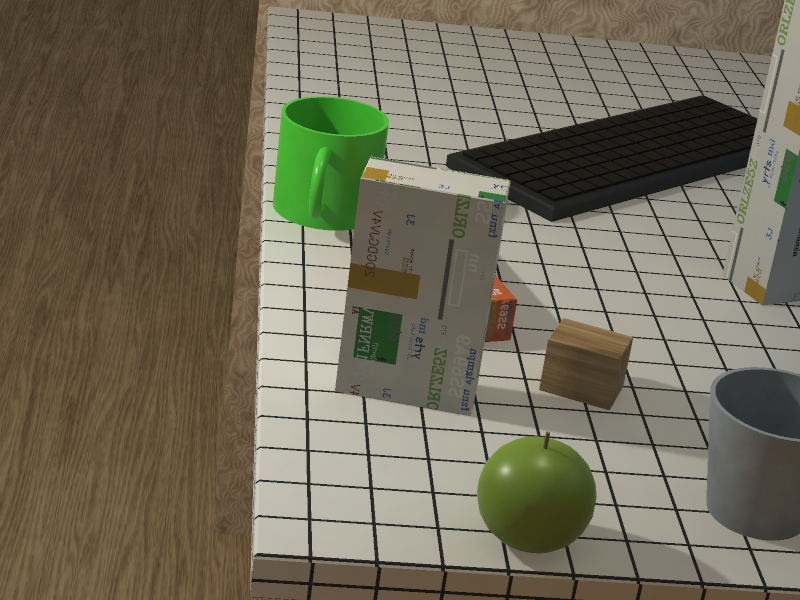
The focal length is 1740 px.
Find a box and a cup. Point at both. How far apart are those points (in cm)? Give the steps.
Box: pixel (420, 284), depth: about 111.7 cm
Cup: pixel (752, 456), depth: about 103.1 cm
Difference across the image: about 22.1 cm
Depth difference = 111.7 - 103.1 = 8.6 cm
Straight-line distance = sqrt(difference across the image^2 + depth difference^2) = sqrt(22.1^2 + 8.6^2) = 23.7 cm
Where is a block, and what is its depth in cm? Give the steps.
Pixel: (586, 363)
Edge pixels: (546, 353), (625, 374)
Size in pixels = sqrt((625 - 546)^2 + (374 - 353)^2) = 82 px
Real size: about 5.7 cm
Distance = focal length * real size / size in pixels = 1740 * 5.7 / 82 = 121.0 cm
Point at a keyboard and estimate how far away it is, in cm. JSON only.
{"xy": [616, 156], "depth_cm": 156.6}
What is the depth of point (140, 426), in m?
2.40
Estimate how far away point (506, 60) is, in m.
1.82
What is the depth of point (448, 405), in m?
1.15
